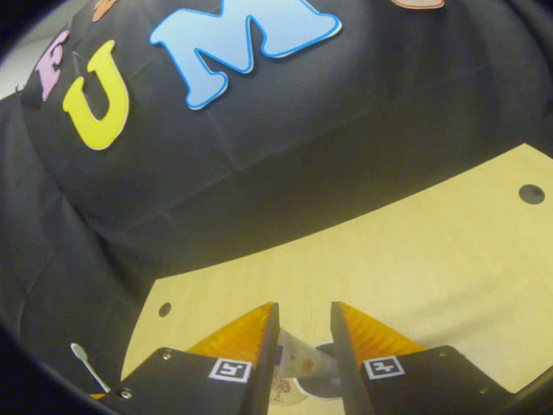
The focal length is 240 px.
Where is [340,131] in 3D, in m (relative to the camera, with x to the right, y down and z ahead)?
(0.122, -0.167, 0.410)

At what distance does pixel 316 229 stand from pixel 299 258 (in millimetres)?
144

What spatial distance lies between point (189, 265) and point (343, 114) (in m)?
0.749

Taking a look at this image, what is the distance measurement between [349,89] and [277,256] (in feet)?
1.335

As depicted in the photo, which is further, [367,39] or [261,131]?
[261,131]

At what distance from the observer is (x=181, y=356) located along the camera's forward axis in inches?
2.89

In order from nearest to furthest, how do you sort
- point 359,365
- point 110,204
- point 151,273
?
point 359,365
point 110,204
point 151,273

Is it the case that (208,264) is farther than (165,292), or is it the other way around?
(208,264)

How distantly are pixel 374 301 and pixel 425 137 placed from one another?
0.368m

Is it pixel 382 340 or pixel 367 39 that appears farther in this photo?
pixel 367 39

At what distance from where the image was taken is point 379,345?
8.3 centimetres

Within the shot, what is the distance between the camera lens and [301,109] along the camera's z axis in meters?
0.400

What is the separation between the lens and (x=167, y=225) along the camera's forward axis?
0.692 m

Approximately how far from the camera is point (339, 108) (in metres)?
0.381

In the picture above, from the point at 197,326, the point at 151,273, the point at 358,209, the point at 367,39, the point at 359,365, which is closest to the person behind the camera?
the point at 359,365

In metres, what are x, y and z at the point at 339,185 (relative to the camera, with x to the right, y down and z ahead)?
(0.136, -0.053, 0.483)

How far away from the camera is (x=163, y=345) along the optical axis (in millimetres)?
394

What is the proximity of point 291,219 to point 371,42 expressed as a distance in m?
0.479

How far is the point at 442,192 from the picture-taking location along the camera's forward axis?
0.363 m

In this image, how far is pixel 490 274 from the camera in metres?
0.188

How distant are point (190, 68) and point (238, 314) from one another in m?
0.575

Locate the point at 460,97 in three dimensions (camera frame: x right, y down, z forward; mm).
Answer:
(370, -256, 304)

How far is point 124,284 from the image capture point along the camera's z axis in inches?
37.49
